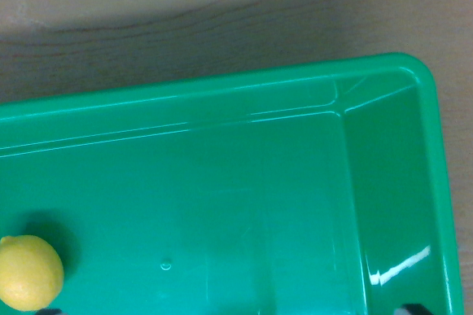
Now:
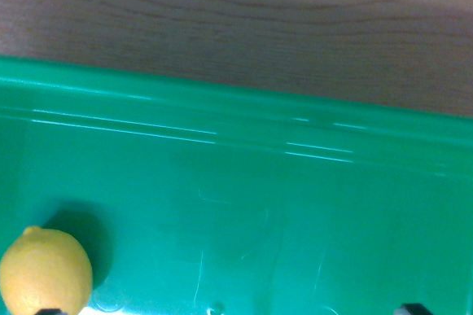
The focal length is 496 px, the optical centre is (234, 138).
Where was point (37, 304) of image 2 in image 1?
[21, 289]
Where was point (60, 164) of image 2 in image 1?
[17, 186]
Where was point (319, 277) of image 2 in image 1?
[237, 216]
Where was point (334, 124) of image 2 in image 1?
[170, 97]
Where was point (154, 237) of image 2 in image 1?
[104, 222]
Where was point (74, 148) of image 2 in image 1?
[24, 171]
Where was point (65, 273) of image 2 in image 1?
[37, 262]
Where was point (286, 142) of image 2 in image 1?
[183, 122]
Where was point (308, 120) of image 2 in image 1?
[153, 100]
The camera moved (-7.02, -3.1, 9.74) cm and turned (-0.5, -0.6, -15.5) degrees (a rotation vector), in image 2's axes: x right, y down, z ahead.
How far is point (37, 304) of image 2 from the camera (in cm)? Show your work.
In image 1: (21, 289)
Lens distortion: small
Corrected for the turn = (21, 289) rotated by (0.5, 0.6, 15.5) degrees = (-4, 222)
Parallax in y = 222 - 304 = -82 px
Pixels from centre = 222 - 138 = 84 px
Depth = (focal length * move down - pixels from centre * move ahead) / parallax = (496 * (-3.1) - 84 * 9.74) / (-82) = (-1537.6 - 818.16) / (-82) = -2355.76 / (-82) = 28.7 cm
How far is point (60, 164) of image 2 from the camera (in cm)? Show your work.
In image 1: (17, 186)
Lens distortion: small
Corrected for the turn = (17, 186) rotated by (0.5, 0.6, 15.5) degrees = (19, 123)
Parallax in x = 19 - 60 = -41 px
Pixels from centre = 19 - 234 = -215 px
Depth = (focal length * move right - pixels from centre * move ahead) / parallax = (496 * (-7.02) - (-215) * 9.74) / (-41) = (-3481.92 - (-2094.1)) / (-41) = -1387.82 / (-41) = 33.8 cm
